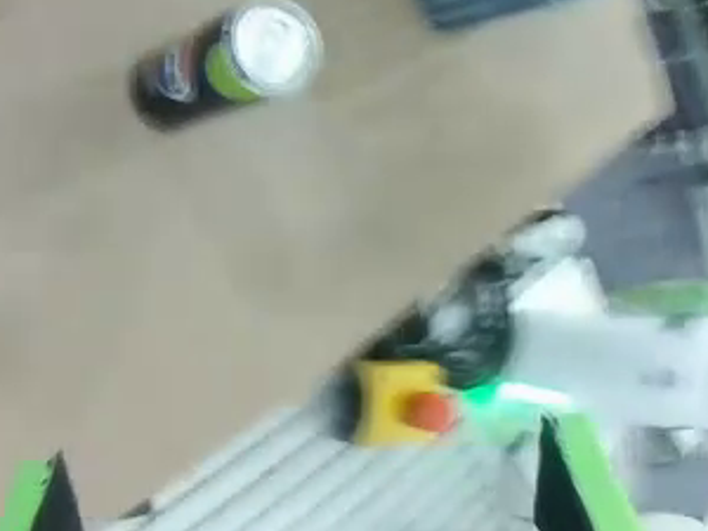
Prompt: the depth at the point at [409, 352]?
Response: roughly 81.8 centimeters

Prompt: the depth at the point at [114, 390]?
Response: roughly 52.5 centimeters

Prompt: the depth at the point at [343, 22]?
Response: roughly 64.5 centimeters

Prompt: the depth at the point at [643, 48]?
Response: roughly 90.8 centimeters

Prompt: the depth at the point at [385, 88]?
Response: roughly 66.8 centimeters

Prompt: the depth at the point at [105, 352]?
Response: roughly 52.2 centimeters

